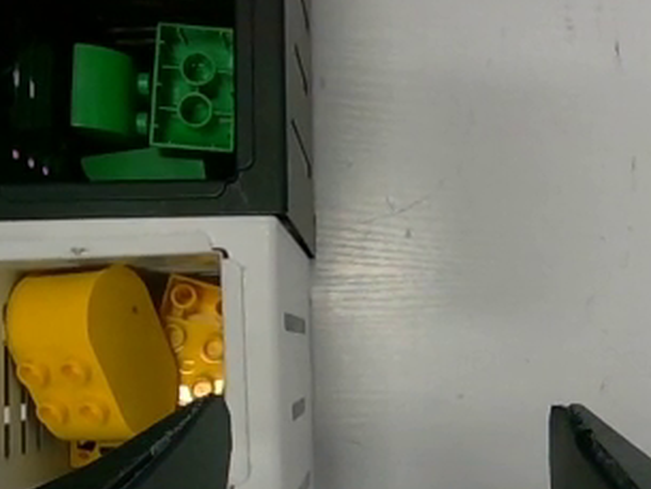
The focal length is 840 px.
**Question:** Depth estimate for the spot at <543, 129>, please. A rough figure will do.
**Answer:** around 39 centimeters

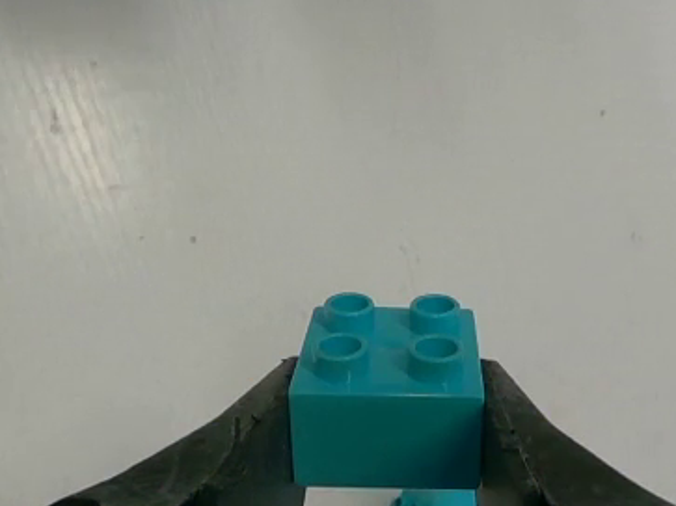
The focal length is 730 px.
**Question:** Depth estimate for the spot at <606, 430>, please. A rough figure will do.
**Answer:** around 44 centimeters

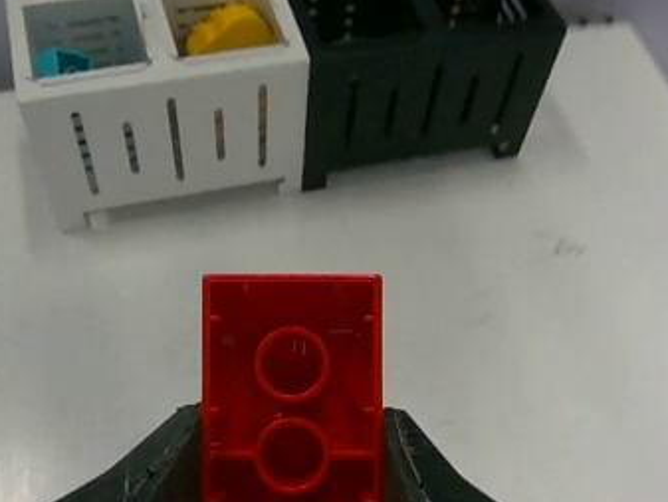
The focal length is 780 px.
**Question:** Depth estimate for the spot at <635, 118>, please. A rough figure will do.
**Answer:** around 71 centimeters

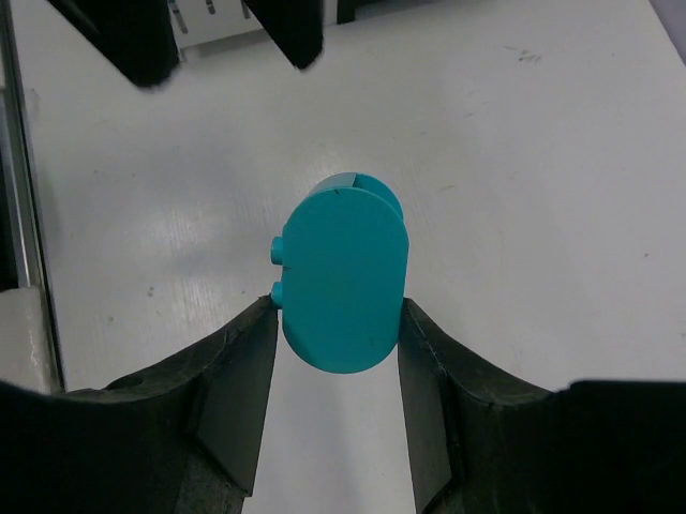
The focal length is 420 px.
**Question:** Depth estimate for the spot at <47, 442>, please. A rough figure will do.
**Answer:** around 4 centimeters

